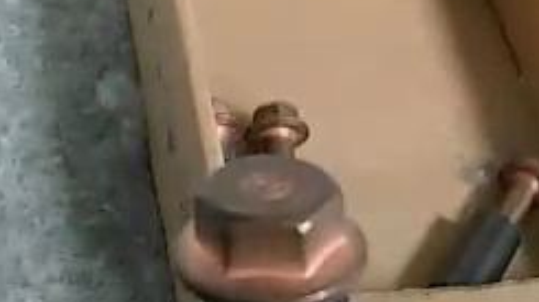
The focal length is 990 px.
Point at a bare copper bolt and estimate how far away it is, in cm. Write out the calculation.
Location: (278, 131)
Edge pixels: (249, 128), (309, 128)
Span in the image = 309 − 249 = 60 px
True span ≈ 1.9 cm
Depth = focal length × true span / span in the image = 990 × 1.9 / 60 = 31.4 cm
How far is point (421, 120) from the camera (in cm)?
35.5
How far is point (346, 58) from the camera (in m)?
0.36
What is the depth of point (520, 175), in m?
0.34
